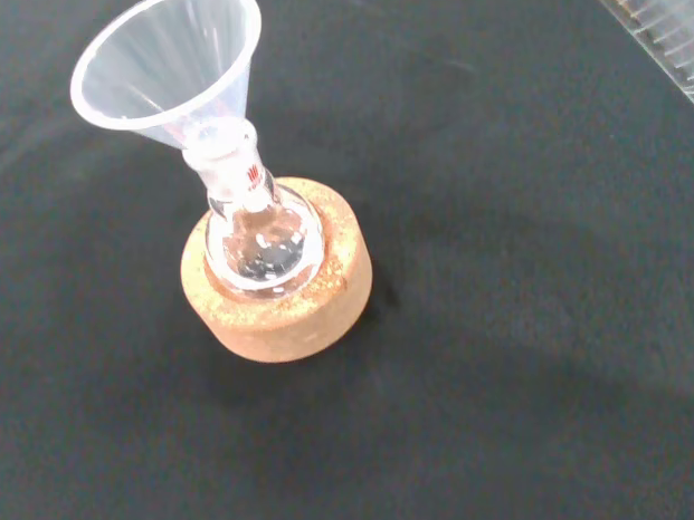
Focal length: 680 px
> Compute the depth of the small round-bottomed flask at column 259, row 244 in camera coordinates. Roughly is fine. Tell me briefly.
Approximately 27 centimetres.
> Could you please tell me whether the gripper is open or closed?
I'm sorry, but no gripper fingers are visible in this photo, so I can't tell.
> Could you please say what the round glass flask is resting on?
The flask is resting on a round, tan cork-like ring.
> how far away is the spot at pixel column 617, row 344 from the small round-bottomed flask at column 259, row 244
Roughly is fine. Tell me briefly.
approx 14 centimetres
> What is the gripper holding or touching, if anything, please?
The gripper is out of view, and nothing can be seen being held or touched by it.
